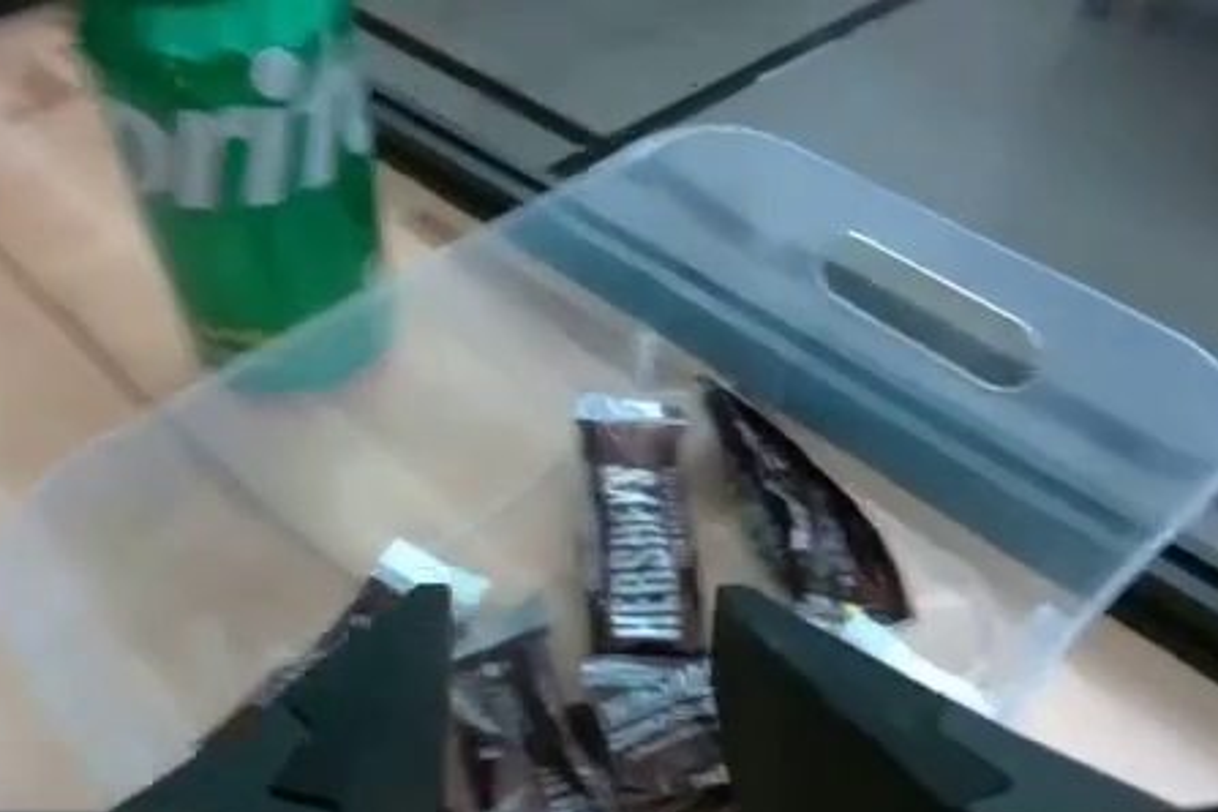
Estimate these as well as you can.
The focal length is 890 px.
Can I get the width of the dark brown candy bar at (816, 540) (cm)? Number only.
2.4
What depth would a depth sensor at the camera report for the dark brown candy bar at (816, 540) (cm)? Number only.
21.7
